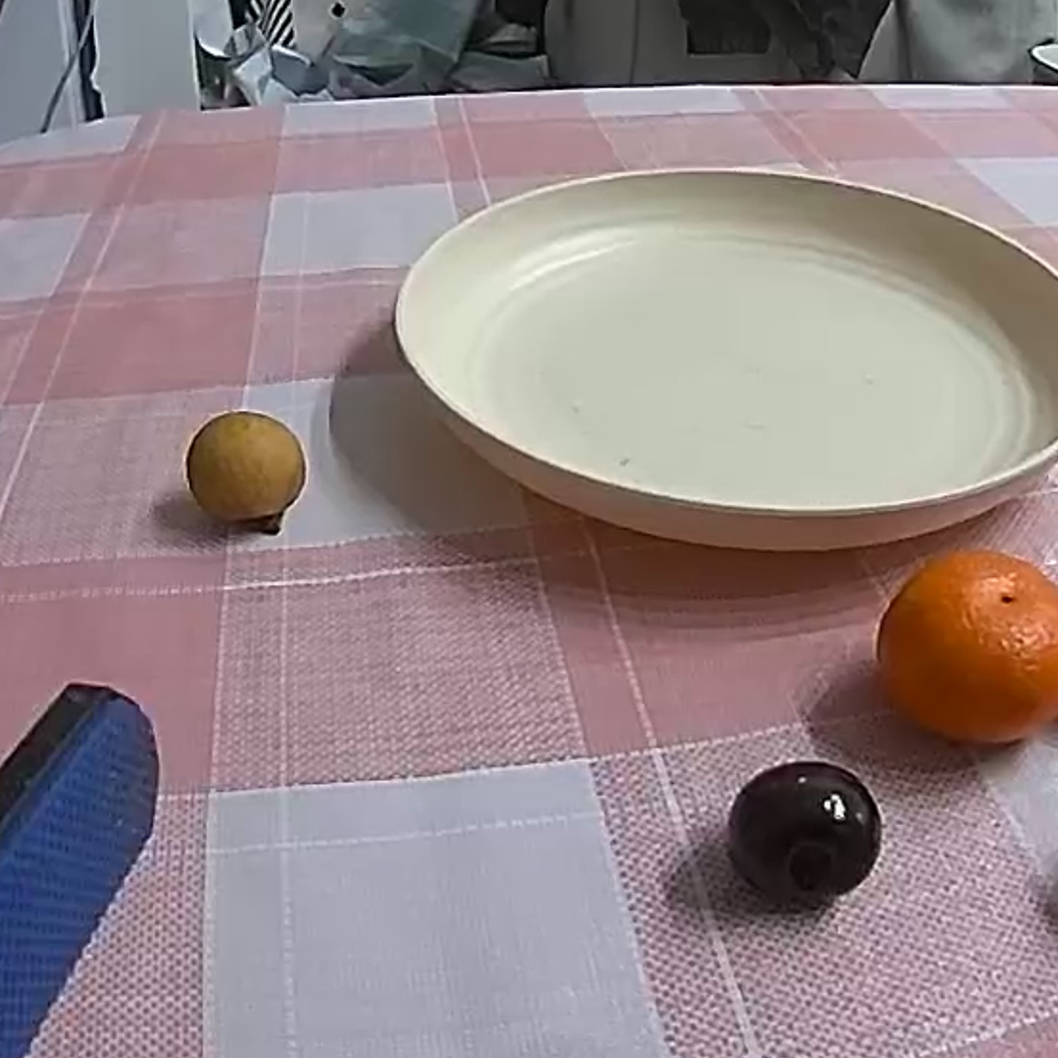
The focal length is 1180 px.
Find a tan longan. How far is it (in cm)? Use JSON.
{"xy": [245, 465], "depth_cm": 26.1}
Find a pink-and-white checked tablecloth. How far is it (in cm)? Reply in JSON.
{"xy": [483, 995], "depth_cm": 16.8}
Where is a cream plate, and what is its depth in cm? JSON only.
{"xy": [1032, 326], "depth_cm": 34.6}
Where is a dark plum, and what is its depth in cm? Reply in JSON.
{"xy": [804, 835], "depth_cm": 17.9}
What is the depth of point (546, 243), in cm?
38.0
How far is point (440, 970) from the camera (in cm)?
17.1
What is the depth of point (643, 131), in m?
0.53
